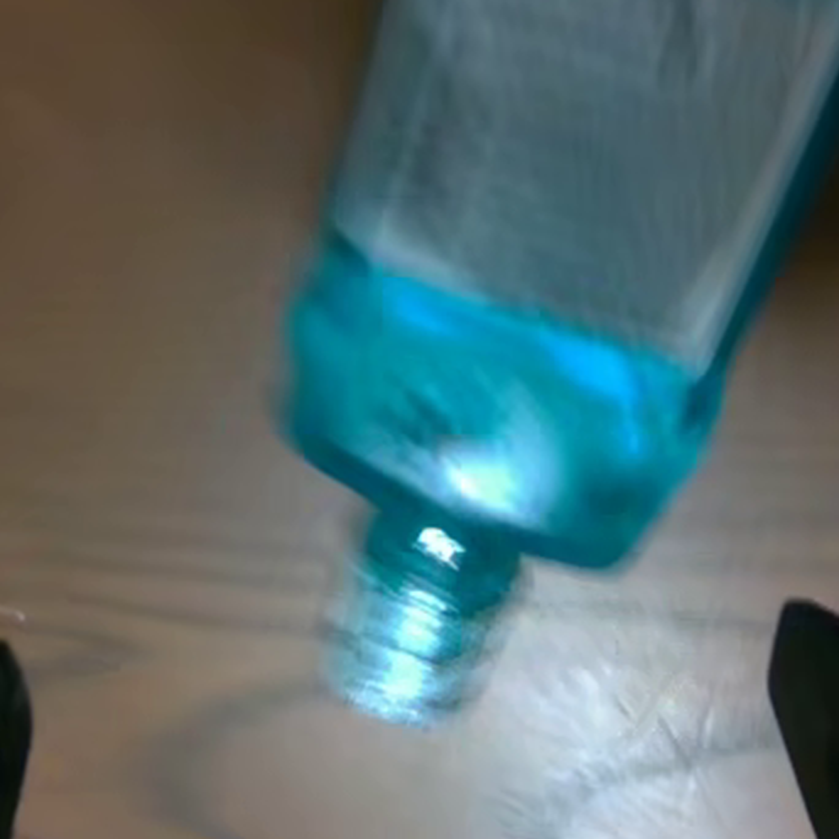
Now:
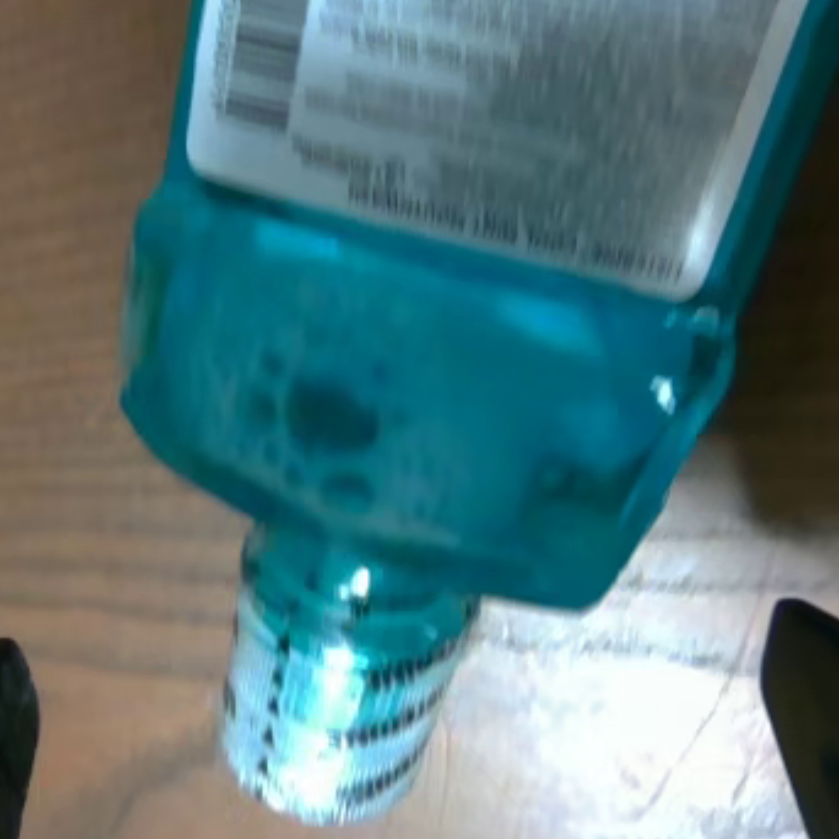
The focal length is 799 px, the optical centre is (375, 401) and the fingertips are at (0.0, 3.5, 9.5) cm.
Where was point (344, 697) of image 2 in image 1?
[426, 631]
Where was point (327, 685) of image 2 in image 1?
[412, 622]
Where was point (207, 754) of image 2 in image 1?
[287, 691]
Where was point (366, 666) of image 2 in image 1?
[443, 609]
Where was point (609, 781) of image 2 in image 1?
[608, 712]
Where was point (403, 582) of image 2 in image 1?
[477, 548]
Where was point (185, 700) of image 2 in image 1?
[264, 650]
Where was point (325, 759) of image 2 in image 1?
[407, 676]
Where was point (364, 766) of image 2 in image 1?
[436, 684]
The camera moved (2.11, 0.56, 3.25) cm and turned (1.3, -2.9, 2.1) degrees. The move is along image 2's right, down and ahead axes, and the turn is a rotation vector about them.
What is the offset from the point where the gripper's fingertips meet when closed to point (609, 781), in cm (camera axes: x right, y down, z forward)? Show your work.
Same point in image 1: (608, 712)
Lens distortion: small
Corrected for the turn = (608, 712) rotated by (-1.3, 2.9, -2.1) degrees = (667, 729)
Parallax in x = 667 - 609 = 58 px
Pixels from centre = 667 - 375 = 292 px
Depth = (focal length * move right - pixels from centre * move ahead) / parallax = (799 * 2.11 - 292 * 3.25) / 58 = (1685.89 - 949) / 58 = 736.89 / 58 = 12.7 cm
Right of the camera = (x - centre x) * depth / focal length = (609 - 375) * 12.7 / 799 = 3.7 cm
Down from the camera = (y - centre y) * depth / focal length = (781 - 401) * 12.7 / 799 = 6.0 cm
From the fingertips = (right, down, depth) - fingertips = (3.7, 6.0, 12.7) - (0.0, 3.5, 9.5) = (3.7, 2.5, 3.2) cm
Between the fingers? no
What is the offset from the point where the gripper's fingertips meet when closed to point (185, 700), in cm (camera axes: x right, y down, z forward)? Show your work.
Same point in image 1: (264, 650)
Lens distortion: small
Corrected for the turn = (264, 650) rotated by (-1.3, 2.9, -2.1) degrees = (314, 672)
Parallax in x = 314 - 185 = 129 px
Pixels from centre = 314 - 375 = -61 px
Depth = (focal length * move right - pixels from centre * move ahead) / parallax = (799 * 2.11 - (-61) * 3.25) / 129 = (1685.89 - (-198.25)) / 129 = 1884.14 / 129 = 14.6 cm
Right of the camera = (x - centre x) * depth / focal length = (185 - 375) * 14.6 / 799 = -3.5 cm
Down from the camera = (y - centre y) * depth / focal length = (700 - 401) * 14.6 / 799 = 5.5 cm
From the fingertips = (right, down, depth) - fingertips = (-3.5, 5.5, 14.6) - (0.0, 3.5, 9.5) = (-3.5, 2.0, 5.1) cm
Between the fingers? no
